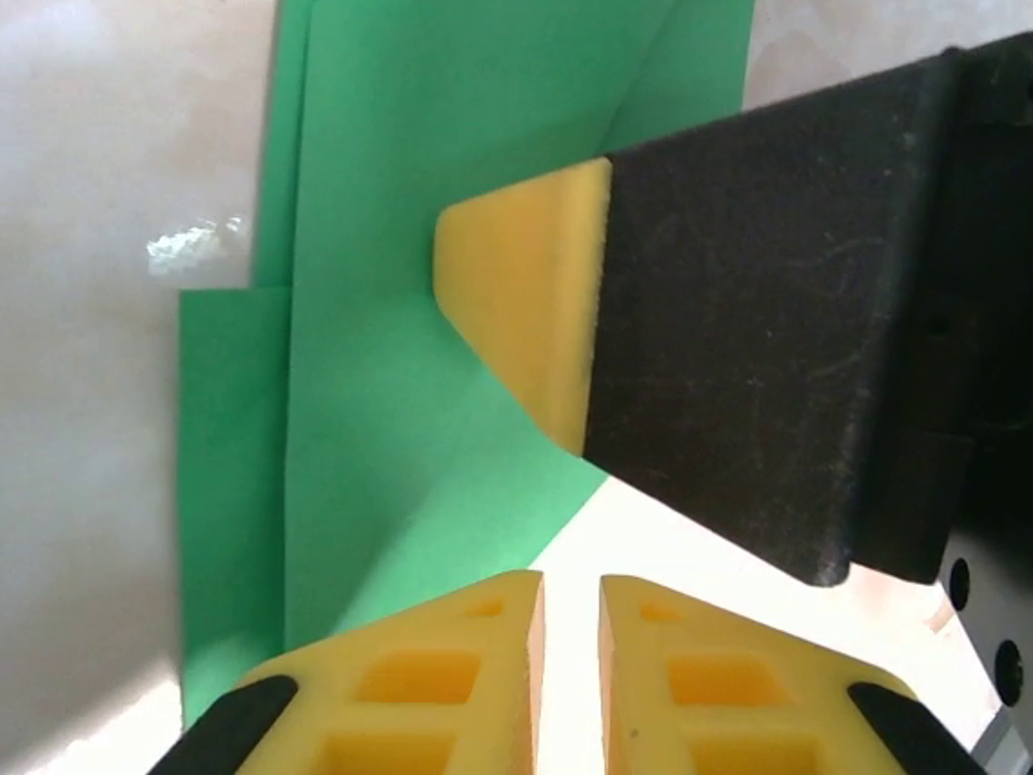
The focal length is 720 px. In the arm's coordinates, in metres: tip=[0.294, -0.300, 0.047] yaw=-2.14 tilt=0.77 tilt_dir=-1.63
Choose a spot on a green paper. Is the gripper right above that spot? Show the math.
Green paper: pixel (231, 334)
Where the gripper would land: (449, 535)
Gap right in the picture ≈ -0.032 m
Gap up in the picture ≈ 0.035 m
Picture right, in the arm's axes = (cos(yaw), sin(yaw)) = (cos(-2.14), sin(-2.14)) = (-0.539, -0.842)
Picture up, in the arm's axes = (-sin(yaw), cos(yaw)) = (0.842, -0.539)
Move = gap right · picture right + gap up · picture up = -0.032 · (-0.539, -0.842) + 0.035 · (0.842, -0.539) = (0.047, 0.008) m
New position = tip + move = (0.294, -0.300) + (0.047, 0.008) = (0.341, -0.292) m
Length of the move = √(0.047² + 0.008²) = 0.048 m
Lined up (within 0.02 m)? 0.048 ≥ 0.02, so no
